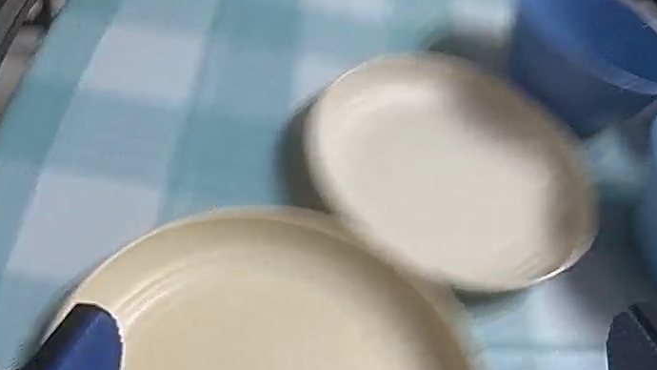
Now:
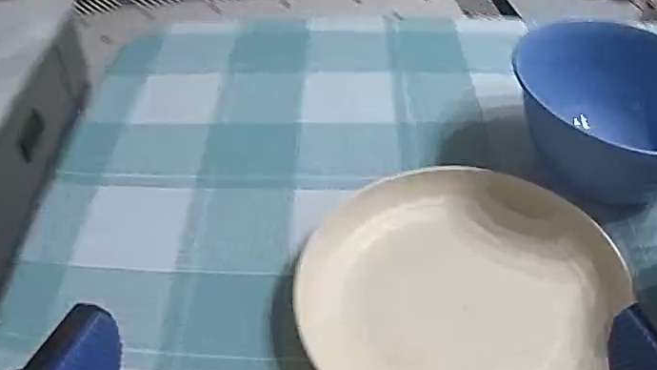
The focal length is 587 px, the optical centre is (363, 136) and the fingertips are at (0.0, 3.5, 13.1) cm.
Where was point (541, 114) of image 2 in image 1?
[526, 35]
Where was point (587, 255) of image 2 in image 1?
[553, 158]
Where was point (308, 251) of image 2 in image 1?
[313, 107]
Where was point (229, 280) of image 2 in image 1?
[236, 123]
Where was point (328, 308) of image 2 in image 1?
[332, 153]
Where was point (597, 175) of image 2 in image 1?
[564, 96]
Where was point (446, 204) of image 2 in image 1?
[438, 89]
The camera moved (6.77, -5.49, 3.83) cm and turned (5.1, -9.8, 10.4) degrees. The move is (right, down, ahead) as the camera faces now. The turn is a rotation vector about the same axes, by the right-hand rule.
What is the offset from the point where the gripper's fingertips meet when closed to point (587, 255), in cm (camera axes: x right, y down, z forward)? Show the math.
Same point in image 1: (553, 158)
Lens distortion: too large to triangulate
Depth: about 35.0 cm
Right of the camera: about 14.3 cm
Down from the camera: about 7.5 cm
From the fingertips = (right, down, depth) - fingertips = (14.3, 7.5, 35.0) - (0.0, 3.5, 13.1) = (14.3, 4.0, 21.9) cm
Between the fingers? no
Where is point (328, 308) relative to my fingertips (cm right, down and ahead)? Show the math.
Same point in image 1: (332, 153)
Lens distortion: small
Corrected for the turn = (332, 153) rotated by (-5.1, 9.8, -10.4) degrees = (441, 202)
Parallax in x = 441 - 328 = 113 px
Pixels from centre = 441 - 363 = 78 px
Depth = (focal length * move right - pixels from centre * move ahead) / parallax = (587 * 6.77 - 78 * 3.83) / 113 = (3973.99 - 298.74) / 113 = 3675.25 / 113 = 32.5 cm
Right of the camera: about -2.0 cm
Down from the camera: about 9.8 cm
From the fingertips = (right, down, depth) - fingertips = (-2.0, 9.8, 32.5) - (0.0, 3.5, 13.1) = (-2.0, 6.3, 19.4) cm
Between the fingers? no
